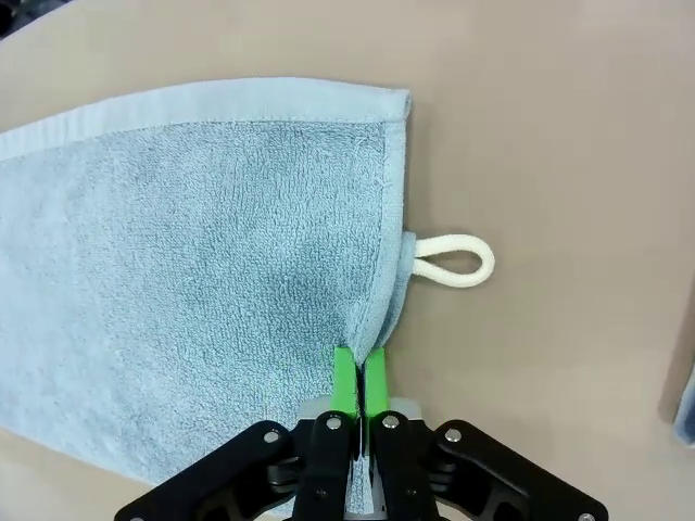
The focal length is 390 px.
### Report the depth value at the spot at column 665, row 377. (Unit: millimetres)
145

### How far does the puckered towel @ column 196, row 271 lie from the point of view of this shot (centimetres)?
16.0

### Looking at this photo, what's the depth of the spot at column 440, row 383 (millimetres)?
159

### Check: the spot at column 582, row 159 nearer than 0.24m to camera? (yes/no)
Yes

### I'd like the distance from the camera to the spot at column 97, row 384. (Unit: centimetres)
17.8

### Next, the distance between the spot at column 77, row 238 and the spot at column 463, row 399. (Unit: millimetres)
201

